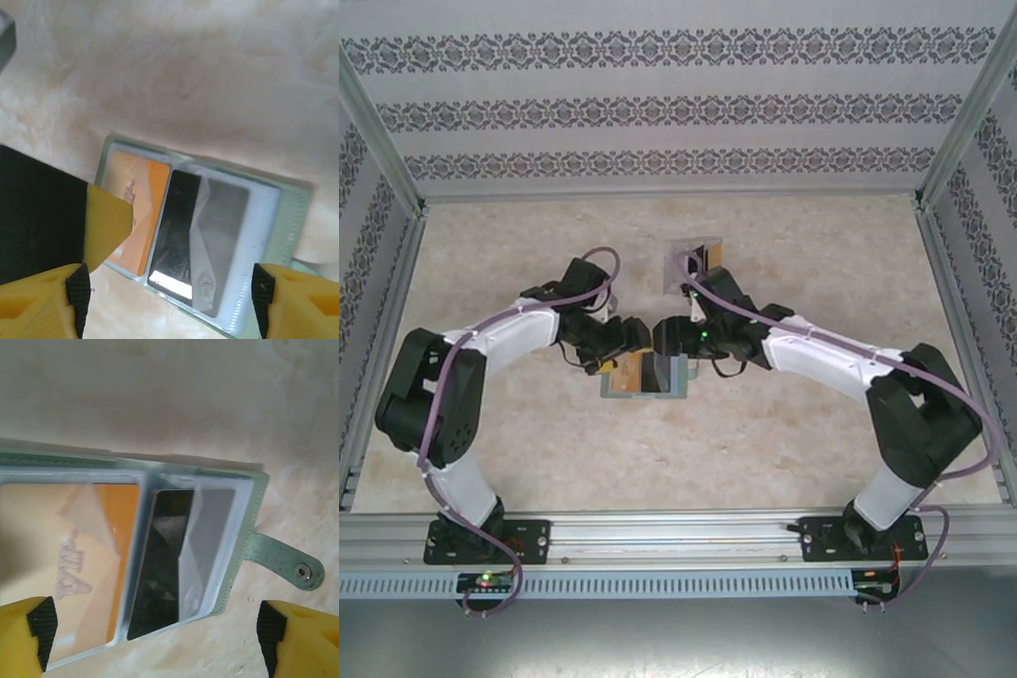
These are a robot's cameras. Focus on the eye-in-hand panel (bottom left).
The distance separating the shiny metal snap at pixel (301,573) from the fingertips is 4.6 inches.
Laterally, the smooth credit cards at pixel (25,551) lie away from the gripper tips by 1.9 inches to the left.
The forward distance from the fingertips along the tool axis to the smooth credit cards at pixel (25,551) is 0.6 inches.
